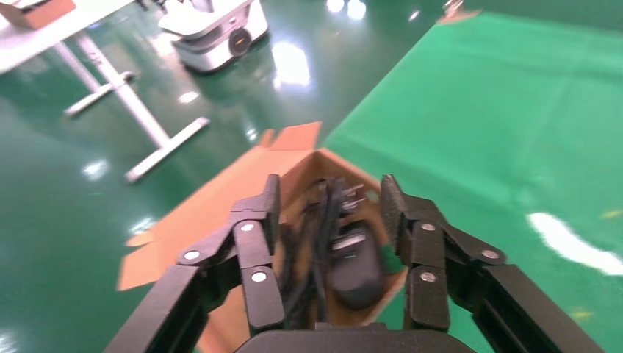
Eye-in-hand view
Query: At what distance from the camera does pixel (377, 127) appear? In inches, please. Tell me briefly.
Result: I'd say 18.5 inches.
Query: How far is pixel (377, 127) located from the box at (220, 198)? In inches, please. Tell me briefly.
Result: Approximately 9.5 inches.
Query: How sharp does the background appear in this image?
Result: The background appears soft and somewhat blurred.
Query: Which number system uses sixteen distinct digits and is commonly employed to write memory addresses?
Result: Hexadecimal
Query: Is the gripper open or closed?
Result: It is open.
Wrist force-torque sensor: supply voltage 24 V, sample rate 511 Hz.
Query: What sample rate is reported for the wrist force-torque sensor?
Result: 511 Hz
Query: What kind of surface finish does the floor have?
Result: Smooth and glossy
